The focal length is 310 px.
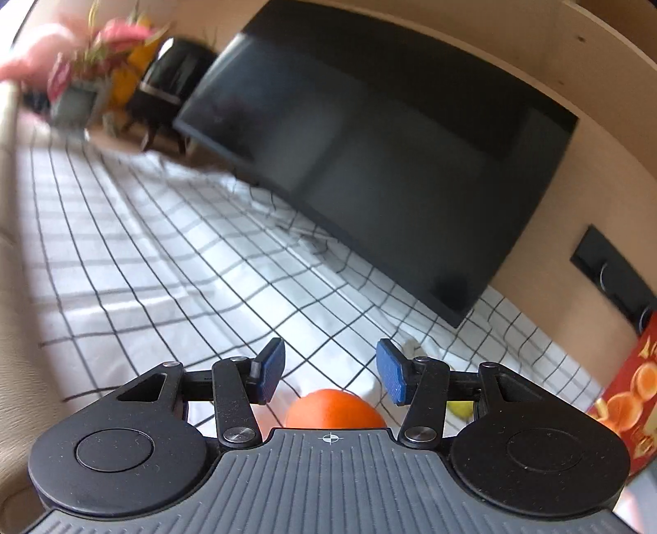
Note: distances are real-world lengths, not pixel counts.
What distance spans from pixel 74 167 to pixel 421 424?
1.741 feet

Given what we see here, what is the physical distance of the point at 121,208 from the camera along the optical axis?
0.34 m

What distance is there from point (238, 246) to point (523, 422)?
36.7 cm

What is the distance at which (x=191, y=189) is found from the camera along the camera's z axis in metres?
0.45

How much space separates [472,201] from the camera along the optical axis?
40.3cm

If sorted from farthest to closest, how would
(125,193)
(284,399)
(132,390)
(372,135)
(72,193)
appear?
(372,135)
(125,193)
(72,193)
(284,399)
(132,390)

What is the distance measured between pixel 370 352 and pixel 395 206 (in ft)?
0.73

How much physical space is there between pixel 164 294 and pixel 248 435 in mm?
249

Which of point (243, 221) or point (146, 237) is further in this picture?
point (243, 221)

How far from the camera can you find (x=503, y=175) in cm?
38.4

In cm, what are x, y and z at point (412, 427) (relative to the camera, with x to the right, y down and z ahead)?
(1.9, 3.7, 6.4)

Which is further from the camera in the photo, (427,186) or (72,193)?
(427,186)

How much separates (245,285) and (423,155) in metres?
0.32

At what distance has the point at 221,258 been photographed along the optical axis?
13.98 inches

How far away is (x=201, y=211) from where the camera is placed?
40.3cm

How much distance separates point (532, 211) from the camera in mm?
371

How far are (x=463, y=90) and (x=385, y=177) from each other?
20.3 cm

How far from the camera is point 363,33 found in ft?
1.49

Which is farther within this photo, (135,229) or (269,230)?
(269,230)

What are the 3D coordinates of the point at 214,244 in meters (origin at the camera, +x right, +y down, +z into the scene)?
(-0.145, -0.033, 0.368)

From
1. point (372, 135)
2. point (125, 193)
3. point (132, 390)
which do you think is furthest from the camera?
point (372, 135)

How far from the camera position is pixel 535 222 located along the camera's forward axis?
474mm

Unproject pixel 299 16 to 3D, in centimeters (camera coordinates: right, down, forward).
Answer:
(-6.5, -55.4, 49.8)
